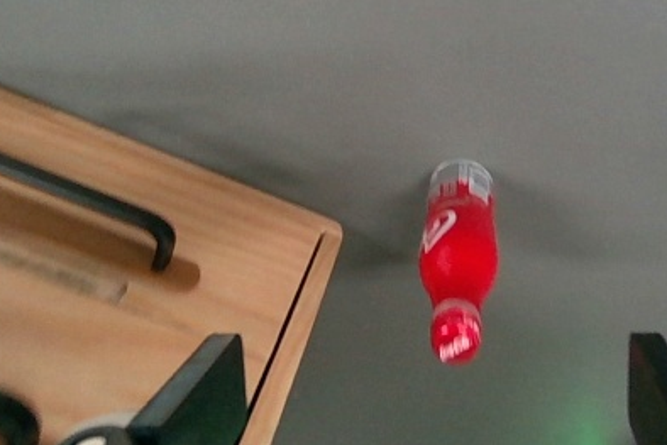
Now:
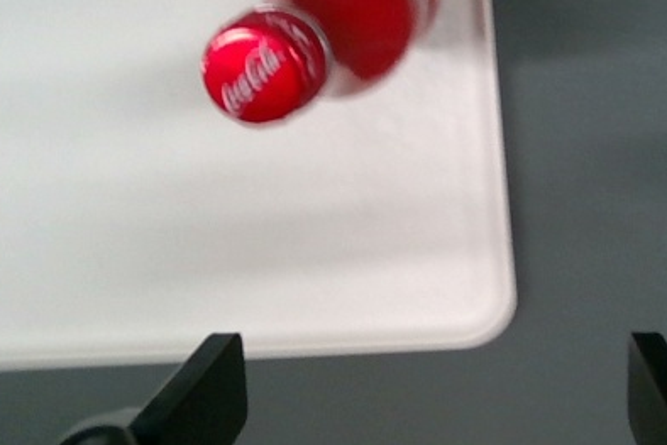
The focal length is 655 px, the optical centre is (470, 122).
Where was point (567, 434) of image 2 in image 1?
[345, 58]
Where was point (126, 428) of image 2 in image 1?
on the gripper
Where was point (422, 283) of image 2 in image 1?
out of view
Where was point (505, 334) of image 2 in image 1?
out of view
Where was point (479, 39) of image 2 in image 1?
out of view
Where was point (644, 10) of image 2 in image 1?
out of view
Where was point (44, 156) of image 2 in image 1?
out of view
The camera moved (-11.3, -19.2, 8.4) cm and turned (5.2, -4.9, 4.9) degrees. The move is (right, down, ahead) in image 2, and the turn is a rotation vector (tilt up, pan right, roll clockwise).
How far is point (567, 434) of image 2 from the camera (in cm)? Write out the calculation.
Same point in image 1: (345, 58)
Lens distortion: small
With the camera's turn undone = (345, 58) rotated by (-5.2, 4.9, -4.9) degrees = (400, 126)
Shift in y = 126 − 434 = -308 px
Pixels from centre = 126 − 122 = 4 px
Depth = (focal length × move down − pixels from centre × move ahead) ÷ shift = (655 × (-19.2) − 4 × 8.4) ÷ (-308) = (-12576 − 33.6) ÷ (-308) = -12609.6 ÷ (-308) = 40.9 cm
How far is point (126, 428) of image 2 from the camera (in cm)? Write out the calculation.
Same point in image 1: it moves with the camera, so can't triangulate
Estimated depth ≈ 10.1 cm
